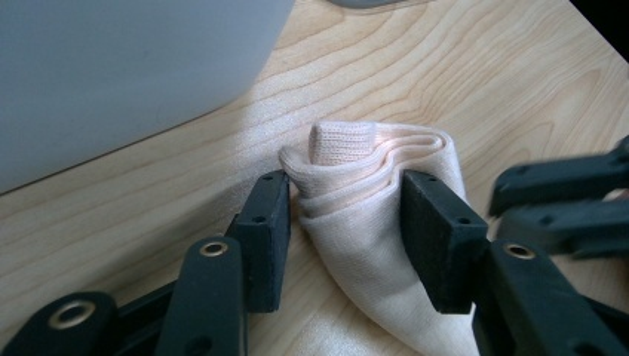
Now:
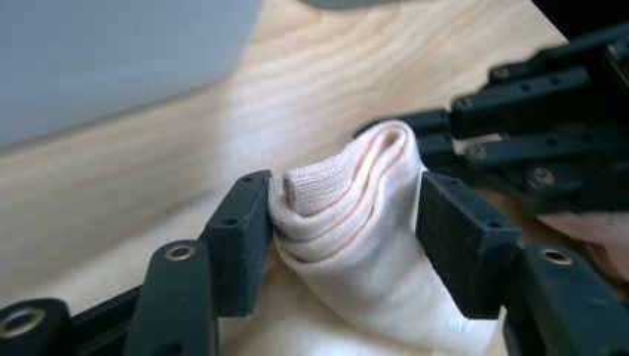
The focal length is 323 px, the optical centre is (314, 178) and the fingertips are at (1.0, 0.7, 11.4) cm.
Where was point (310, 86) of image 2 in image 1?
[337, 97]
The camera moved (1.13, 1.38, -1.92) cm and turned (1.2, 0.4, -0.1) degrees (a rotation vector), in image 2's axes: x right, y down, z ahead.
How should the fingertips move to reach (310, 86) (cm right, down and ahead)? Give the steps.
In image 1: (337, 97)
Lens distortion: small
Without the rotation = (337, 97) rotated by (-1.2, -0.4, 0.1) degrees = (335, 104)
Parallax in x = 335 - 310 = 25 px
Pixels from centre = 335 - 314 = 21 px
Depth = (focal length * move right - pixels from centre * move ahead) / parallax = (323 * 1.13 - 21 * (-1.92)) / 25 = (364.99 - (-40.32)) / 25 = 405.31 / 25 = 16.2 cm
Right of the camera = (x - centre x) * depth / focal length = (310 - 314) * 16.2 / 323 = -0.2 cm
Down from the camera = (y - centre y) * depth / focal length = (86 - 178) * 16.2 / 323 = -4.6 cm
Offset = (right, down, depth) - fingertips = (-0.2, -4.6, 16.2) - (1.0, 0.7, 11.4) = (-1.2, -5.3, 4.8) cm
Between the fingers? no
